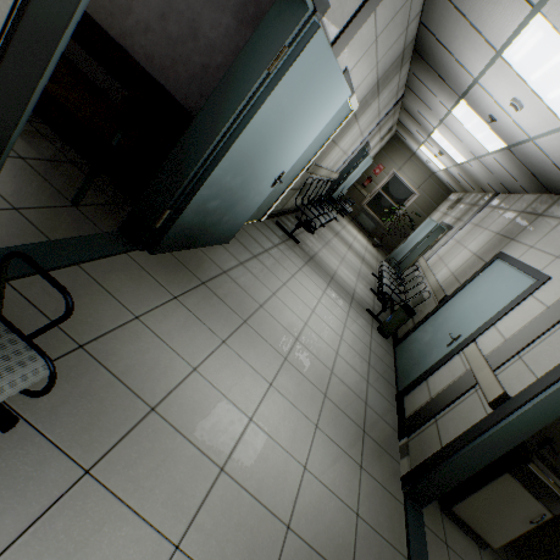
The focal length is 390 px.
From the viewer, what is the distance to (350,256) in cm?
960

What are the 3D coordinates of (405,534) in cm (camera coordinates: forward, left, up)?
(271, -95, -192)

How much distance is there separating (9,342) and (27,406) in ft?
1.72

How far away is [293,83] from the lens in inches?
114

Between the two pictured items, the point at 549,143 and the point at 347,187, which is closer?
the point at 549,143

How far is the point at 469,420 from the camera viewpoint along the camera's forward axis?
10.4 feet

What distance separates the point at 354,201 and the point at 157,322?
1225cm

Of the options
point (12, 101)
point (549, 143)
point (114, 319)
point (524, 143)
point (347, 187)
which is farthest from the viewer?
point (347, 187)

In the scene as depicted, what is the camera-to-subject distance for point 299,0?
2553mm

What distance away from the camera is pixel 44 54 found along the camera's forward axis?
4.49 feet

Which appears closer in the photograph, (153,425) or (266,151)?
(153,425)

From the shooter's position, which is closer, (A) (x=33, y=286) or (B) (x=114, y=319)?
(A) (x=33, y=286)

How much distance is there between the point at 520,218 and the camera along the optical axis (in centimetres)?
604

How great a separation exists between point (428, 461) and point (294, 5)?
3.50 metres

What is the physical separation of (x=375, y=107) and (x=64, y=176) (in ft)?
18.0

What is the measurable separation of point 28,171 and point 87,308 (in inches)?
53.0

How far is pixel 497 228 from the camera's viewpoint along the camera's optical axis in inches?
261

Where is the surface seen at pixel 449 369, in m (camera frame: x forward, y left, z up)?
(4.15, -1.91, -1.01)

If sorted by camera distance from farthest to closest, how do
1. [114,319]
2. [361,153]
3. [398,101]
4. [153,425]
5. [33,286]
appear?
[361,153] > [398,101] > [114,319] > [33,286] > [153,425]

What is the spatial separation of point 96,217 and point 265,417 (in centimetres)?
201

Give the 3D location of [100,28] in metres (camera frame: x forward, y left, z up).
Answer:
(3.58, 1.46, 2.06)

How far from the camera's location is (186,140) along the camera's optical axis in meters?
2.93

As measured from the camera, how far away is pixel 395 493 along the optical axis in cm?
305
